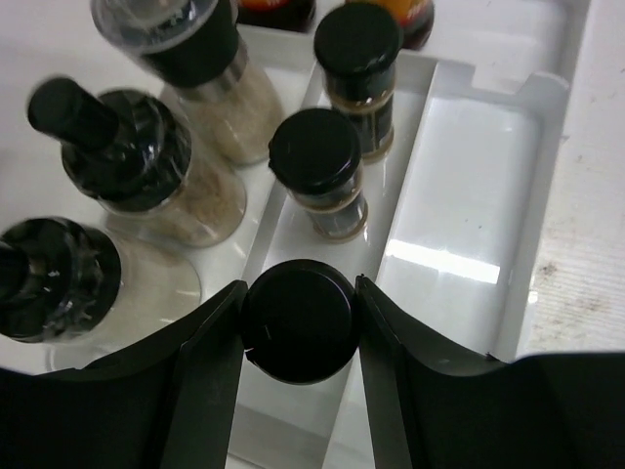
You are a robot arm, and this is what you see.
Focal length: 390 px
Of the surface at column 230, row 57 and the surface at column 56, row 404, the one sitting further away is the surface at column 230, row 57.
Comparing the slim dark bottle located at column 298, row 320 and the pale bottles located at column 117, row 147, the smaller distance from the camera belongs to the slim dark bottle.
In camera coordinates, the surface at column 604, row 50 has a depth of 10.5 inches.
